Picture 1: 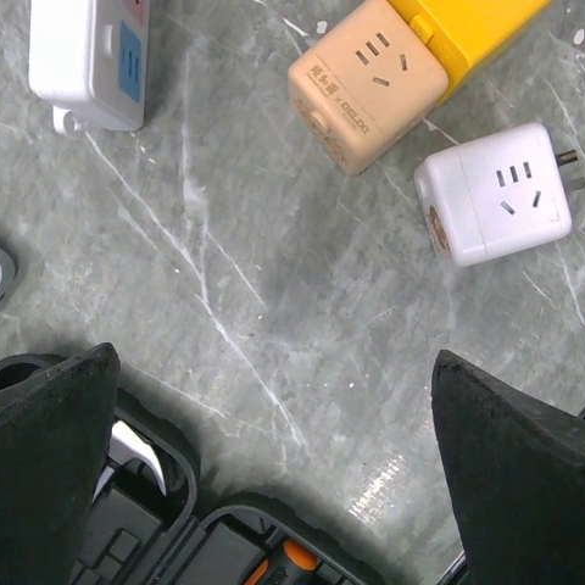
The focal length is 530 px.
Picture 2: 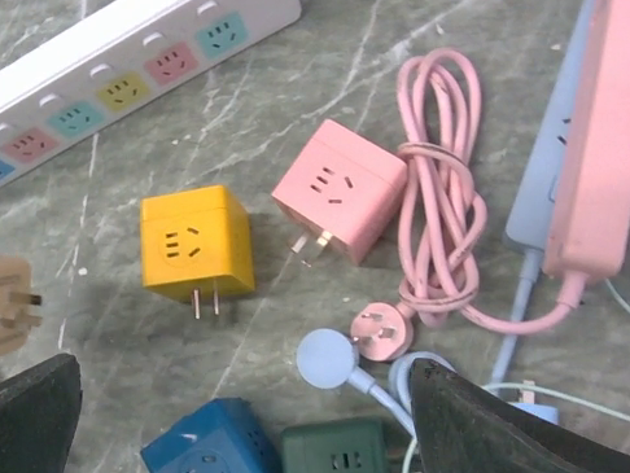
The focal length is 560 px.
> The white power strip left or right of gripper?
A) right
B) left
B) left
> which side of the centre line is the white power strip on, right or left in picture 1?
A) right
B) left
B) left
